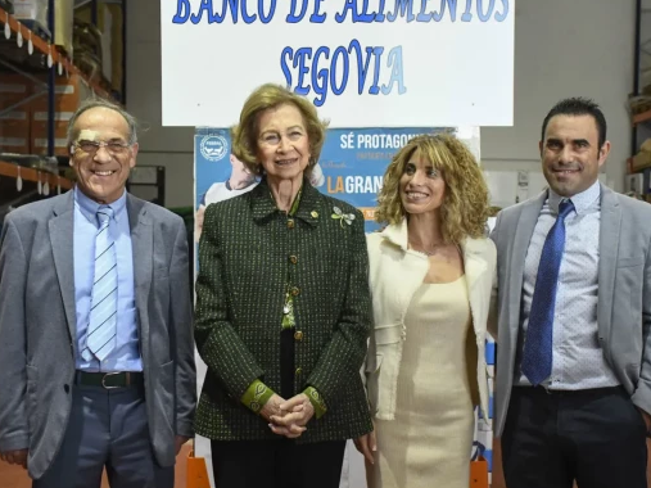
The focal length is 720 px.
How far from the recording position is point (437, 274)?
2.10m

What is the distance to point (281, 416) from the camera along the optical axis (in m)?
1.72

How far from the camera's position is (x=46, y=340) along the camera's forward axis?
1789 mm

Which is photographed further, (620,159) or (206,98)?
(620,159)

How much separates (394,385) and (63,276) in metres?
0.95

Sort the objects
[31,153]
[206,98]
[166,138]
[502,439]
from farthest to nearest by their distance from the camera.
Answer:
[166,138] → [31,153] → [206,98] → [502,439]

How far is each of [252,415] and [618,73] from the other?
33.3 ft

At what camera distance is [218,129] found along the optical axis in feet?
9.19

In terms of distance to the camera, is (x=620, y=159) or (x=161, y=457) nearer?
(x=161, y=457)

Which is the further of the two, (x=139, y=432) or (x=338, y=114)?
(x=338, y=114)

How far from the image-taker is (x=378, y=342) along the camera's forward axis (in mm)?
2068

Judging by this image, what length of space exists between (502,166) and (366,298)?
888 cm

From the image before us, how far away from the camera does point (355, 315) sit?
73.2 inches

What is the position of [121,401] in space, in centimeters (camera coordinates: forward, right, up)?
(183, -52, -40)

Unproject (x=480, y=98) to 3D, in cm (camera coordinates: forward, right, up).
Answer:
(279, 60, 57)

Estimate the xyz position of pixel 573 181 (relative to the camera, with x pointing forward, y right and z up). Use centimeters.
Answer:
(213, 73, 18)

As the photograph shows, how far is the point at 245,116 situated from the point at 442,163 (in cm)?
58

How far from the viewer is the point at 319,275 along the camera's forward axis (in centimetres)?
182

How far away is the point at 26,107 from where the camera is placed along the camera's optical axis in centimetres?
745

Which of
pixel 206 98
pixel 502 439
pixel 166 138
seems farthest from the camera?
pixel 166 138

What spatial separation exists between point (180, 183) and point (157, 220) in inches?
338

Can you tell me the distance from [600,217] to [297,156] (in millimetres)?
938

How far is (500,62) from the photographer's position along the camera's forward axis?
2.78 m
